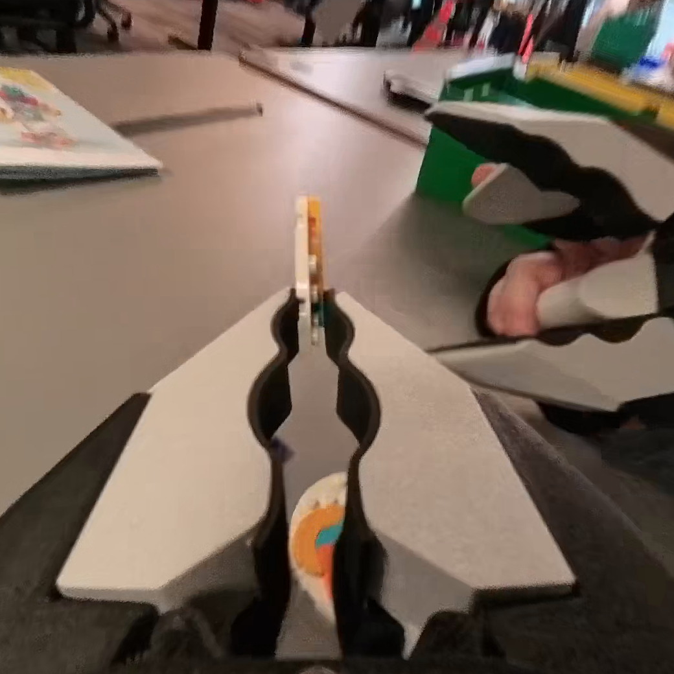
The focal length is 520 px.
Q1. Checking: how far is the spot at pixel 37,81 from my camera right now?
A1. 43.4cm

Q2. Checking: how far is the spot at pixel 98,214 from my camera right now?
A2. 31.3cm

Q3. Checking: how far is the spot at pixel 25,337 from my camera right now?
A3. 22.2cm

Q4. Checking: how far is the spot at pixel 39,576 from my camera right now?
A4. 6.3cm

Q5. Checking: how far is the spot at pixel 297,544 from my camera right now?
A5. 17.9cm

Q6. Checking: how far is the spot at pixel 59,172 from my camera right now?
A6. 32.2cm

